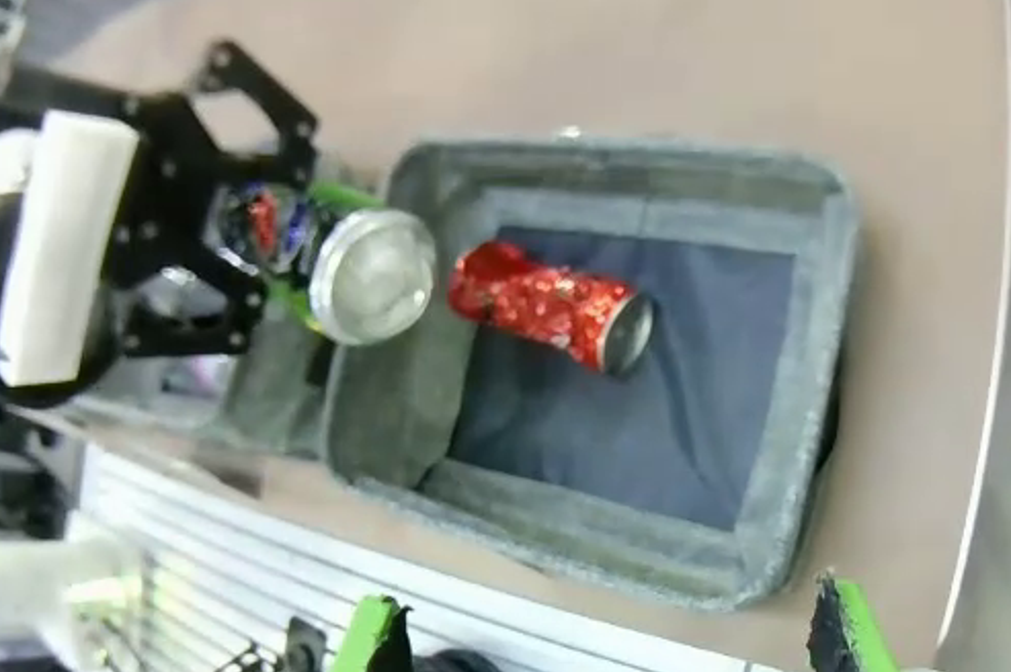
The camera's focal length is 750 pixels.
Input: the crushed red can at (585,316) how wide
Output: 1.8 inches.
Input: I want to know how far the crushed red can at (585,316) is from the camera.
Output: 16.1 inches.
